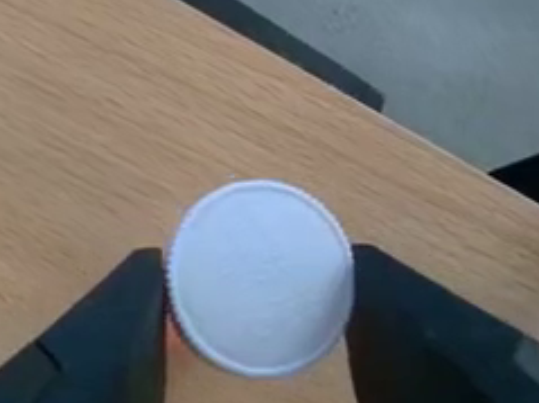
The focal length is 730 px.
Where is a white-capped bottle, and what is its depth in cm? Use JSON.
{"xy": [255, 278], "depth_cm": 9.6}
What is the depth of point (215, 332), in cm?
9.4
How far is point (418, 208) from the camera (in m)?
0.168
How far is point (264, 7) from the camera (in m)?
1.223
